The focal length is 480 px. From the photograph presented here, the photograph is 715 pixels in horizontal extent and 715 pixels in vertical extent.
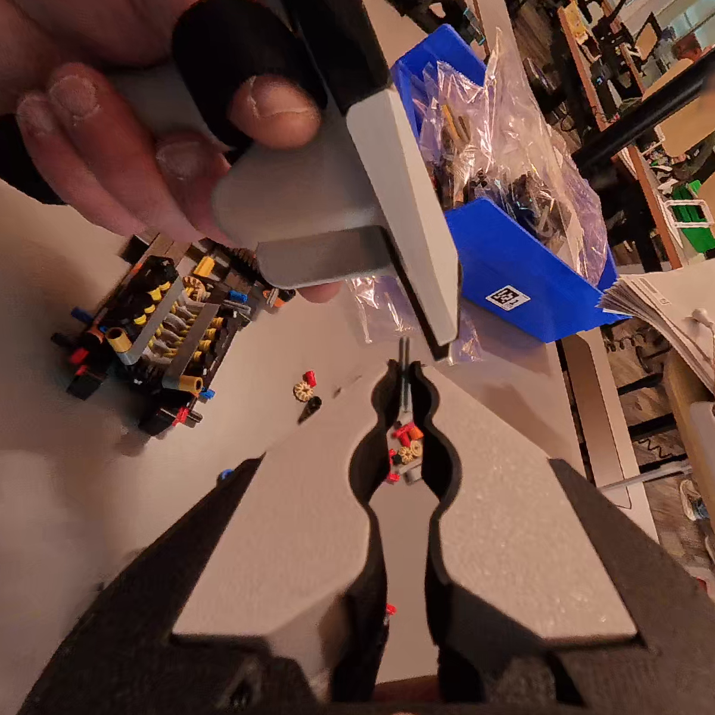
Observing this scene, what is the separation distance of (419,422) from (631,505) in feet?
1.928

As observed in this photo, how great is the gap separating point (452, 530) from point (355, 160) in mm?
102

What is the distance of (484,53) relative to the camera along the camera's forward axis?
93.3 centimetres

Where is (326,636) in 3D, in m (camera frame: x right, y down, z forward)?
(-0.004, 0.040, 0.065)

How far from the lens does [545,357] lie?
573mm

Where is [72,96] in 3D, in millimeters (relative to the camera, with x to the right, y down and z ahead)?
(-79, -72, 157)

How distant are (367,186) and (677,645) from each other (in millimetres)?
122

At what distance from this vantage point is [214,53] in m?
0.136

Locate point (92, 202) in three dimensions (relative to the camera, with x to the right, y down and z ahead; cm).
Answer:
(-8.4, -4.8, 17.5)

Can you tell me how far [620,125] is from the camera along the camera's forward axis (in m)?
0.991

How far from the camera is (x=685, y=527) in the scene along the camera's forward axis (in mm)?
2791

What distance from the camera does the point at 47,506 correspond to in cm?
20.2

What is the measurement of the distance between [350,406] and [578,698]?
7.2 centimetres

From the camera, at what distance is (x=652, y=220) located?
2014 millimetres

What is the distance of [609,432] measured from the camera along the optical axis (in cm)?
61.8

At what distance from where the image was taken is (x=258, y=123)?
0.444ft

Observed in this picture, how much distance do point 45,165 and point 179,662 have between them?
16.2 centimetres
